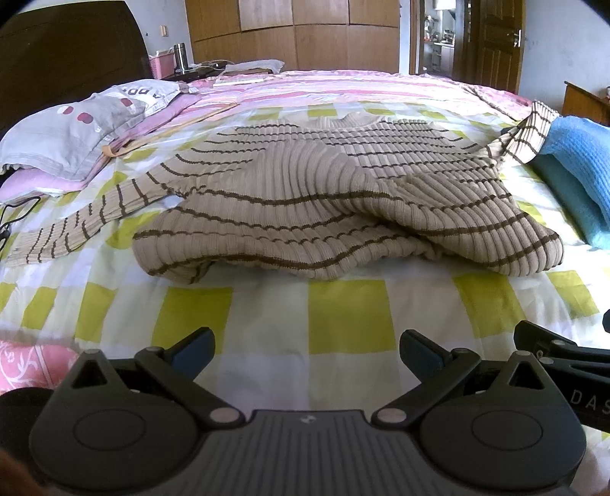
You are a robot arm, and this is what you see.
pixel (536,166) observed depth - 33cm
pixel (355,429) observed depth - 5cm
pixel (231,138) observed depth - 39cm
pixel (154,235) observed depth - 18cm
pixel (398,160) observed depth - 32cm
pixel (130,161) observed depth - 42cm
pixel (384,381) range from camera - 16cm
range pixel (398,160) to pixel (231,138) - 24cm
